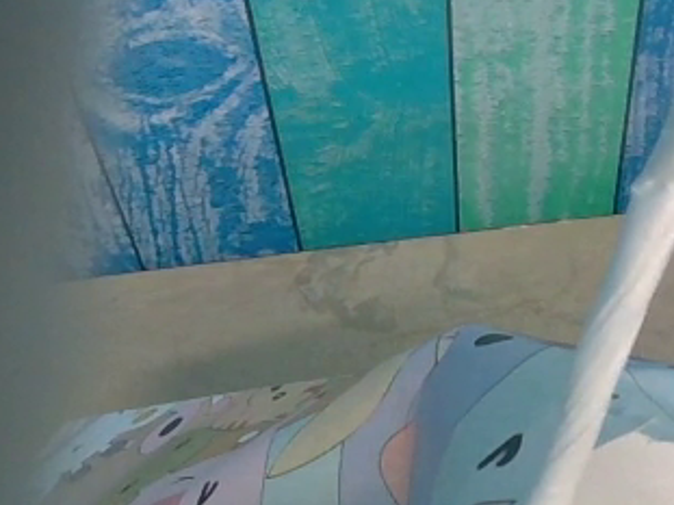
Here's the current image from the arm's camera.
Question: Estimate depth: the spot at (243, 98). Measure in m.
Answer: 0.452 m

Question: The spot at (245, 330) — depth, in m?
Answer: 0.456 m

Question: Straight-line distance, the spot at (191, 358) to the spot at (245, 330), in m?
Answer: 0.032 m

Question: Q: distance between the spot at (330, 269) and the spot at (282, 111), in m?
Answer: 0.089 m

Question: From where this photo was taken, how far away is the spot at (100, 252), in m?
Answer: 0.514 m

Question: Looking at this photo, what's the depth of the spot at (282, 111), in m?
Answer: 0.457 m

